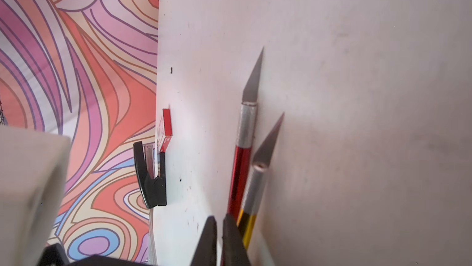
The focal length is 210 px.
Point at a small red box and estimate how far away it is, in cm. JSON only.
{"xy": [164, 129], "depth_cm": 30.4}
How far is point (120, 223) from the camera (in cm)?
56.4
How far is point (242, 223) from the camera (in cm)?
9.7
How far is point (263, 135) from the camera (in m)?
0.10
